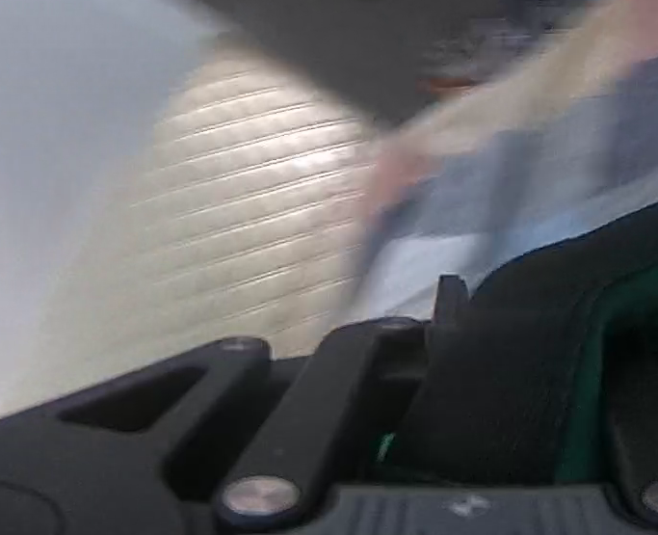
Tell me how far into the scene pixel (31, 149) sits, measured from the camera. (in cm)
128.7 centimeters
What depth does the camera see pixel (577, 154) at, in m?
0.789 meters
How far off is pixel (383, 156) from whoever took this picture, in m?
1.143 meters
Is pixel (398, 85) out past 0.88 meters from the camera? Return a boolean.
True
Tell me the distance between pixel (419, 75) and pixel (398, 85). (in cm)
6.8 centimeters
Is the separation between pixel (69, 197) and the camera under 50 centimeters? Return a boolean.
False
